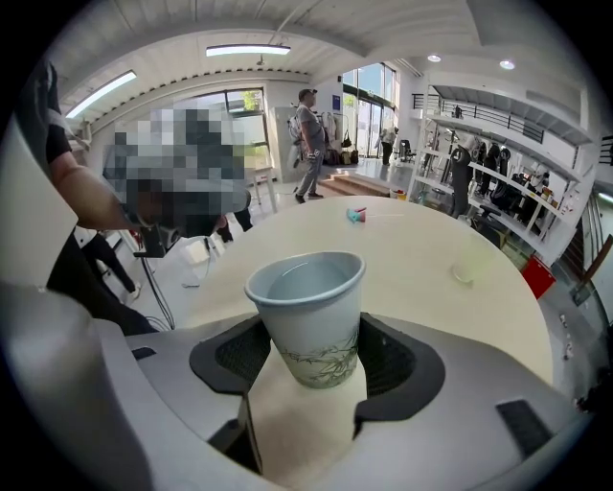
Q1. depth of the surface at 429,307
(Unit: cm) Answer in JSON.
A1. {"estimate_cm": 22.5}

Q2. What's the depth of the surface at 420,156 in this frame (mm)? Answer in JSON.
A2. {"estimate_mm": 1386}

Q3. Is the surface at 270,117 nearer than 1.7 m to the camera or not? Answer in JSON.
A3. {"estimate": false}

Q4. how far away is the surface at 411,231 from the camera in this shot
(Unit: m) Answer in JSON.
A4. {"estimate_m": 0.423}

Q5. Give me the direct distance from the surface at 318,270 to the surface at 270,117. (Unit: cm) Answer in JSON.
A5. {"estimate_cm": 407.3}

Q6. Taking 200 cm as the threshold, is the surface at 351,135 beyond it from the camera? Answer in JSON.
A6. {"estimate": true}

